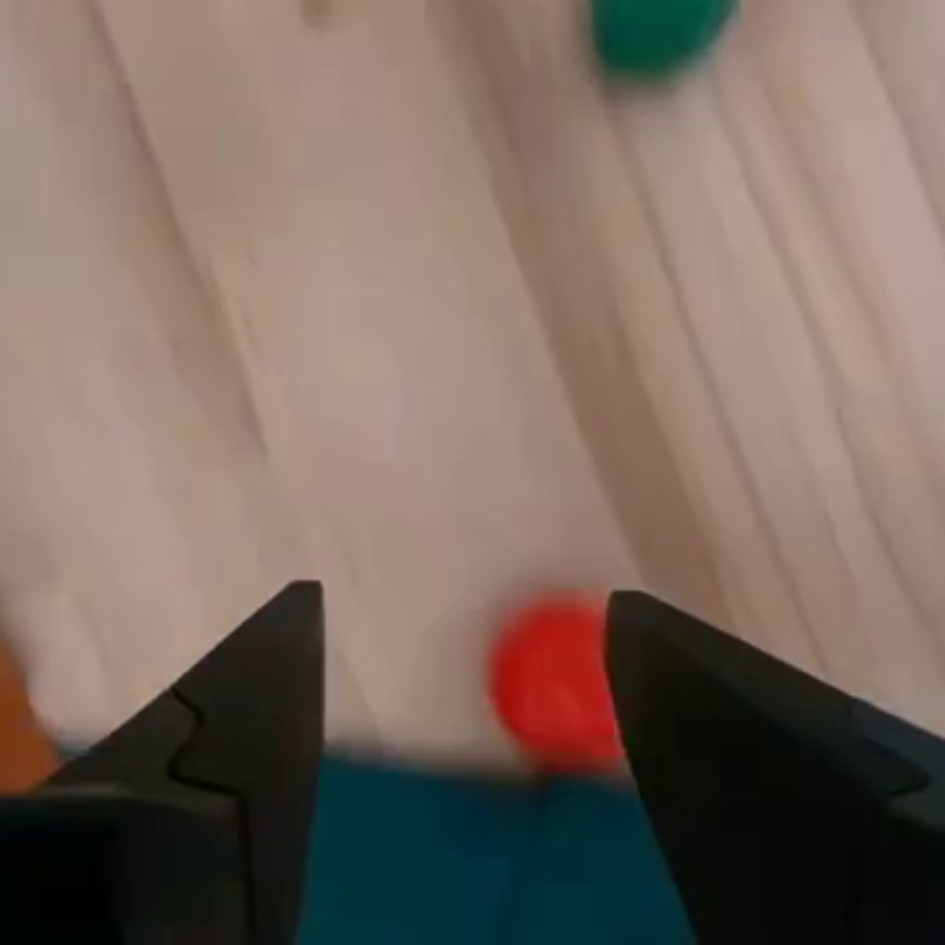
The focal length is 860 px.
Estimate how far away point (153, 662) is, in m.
0.328
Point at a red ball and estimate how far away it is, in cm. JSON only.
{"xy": [549, 691], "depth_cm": 28.2}
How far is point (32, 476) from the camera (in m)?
0.328
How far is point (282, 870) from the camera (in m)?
0.077
